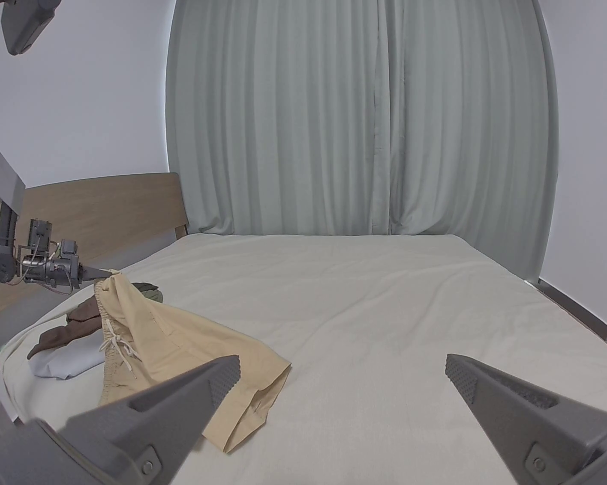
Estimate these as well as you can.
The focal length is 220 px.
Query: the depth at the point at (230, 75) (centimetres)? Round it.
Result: Approximately 128 centimetres.
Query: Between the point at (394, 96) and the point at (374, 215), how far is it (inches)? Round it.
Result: Approximately 30 inches.
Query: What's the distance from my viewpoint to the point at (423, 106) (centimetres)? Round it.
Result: Approximately 109 centimetres.
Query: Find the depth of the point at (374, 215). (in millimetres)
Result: Approximately 1382 millimetres.
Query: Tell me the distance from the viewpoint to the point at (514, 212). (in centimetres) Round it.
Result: Approximately 109 centimetres.
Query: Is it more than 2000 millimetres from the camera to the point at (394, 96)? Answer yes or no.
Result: No.
